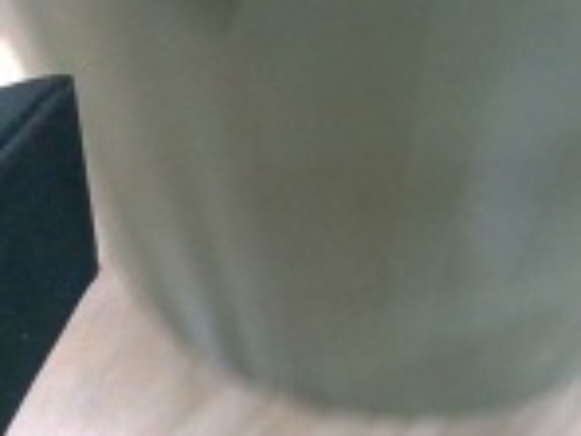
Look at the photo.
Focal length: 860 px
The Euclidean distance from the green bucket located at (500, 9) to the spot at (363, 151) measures 0.030 m.
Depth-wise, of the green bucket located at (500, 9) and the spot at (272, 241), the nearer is the green bucket located at (500, 9).
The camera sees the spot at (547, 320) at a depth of 0.157 m.
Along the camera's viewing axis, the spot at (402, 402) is 0.180 m out.
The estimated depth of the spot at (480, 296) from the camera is 0.143 m.
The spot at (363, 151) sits 0.111 m from the camera.
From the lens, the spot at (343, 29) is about 0.093 m away.
